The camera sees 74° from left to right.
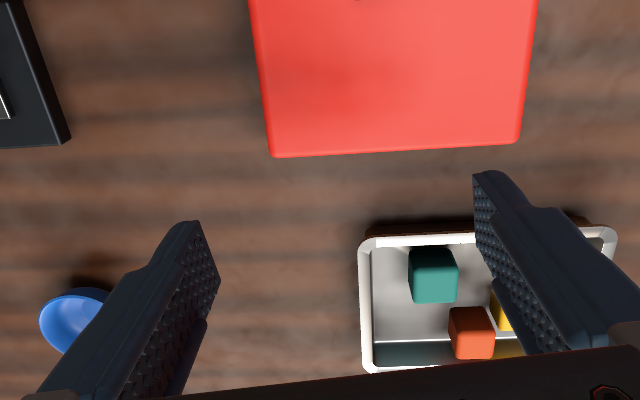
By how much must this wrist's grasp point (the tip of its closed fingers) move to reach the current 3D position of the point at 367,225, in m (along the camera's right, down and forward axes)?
(0.038, 0.013, 0.244)

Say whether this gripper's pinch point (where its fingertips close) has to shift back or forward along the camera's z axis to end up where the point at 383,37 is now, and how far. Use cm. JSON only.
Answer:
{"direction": "forward", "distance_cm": 11.7}

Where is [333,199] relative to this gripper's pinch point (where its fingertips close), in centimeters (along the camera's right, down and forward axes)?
(0.6, -1.2, 23.2)

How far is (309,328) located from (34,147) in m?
0.312

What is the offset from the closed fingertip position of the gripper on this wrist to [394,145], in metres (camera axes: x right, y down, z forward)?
(0.047, -0.050, 0.150)

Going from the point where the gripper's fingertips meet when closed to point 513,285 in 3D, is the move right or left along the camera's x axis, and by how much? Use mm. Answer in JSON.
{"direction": "right", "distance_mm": 45}

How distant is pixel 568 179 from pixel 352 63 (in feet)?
0.739

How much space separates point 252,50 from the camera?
0.328m

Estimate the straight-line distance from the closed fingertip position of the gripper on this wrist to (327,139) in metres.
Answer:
0.159

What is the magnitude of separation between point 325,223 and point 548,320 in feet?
1.013

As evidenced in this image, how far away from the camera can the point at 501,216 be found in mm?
115

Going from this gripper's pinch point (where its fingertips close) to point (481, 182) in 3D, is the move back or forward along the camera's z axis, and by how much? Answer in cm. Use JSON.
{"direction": "back", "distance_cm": 1.9}

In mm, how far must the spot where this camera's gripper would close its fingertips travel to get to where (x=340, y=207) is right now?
236

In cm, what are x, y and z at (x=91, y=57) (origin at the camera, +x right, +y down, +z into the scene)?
(-17.9, -11.2, 33.5)

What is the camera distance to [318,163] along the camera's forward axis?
0.370m

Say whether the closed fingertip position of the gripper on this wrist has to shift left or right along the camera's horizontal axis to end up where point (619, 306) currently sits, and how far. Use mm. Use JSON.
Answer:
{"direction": "right", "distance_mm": 49}

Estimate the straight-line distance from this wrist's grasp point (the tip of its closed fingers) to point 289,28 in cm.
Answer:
16.9

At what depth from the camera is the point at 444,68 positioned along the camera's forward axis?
278mm

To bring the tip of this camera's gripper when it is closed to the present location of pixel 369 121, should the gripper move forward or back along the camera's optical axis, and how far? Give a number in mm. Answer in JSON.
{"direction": "forward", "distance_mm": 143}

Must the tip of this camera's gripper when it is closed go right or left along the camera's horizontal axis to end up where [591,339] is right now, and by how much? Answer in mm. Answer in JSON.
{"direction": "right", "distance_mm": 41}
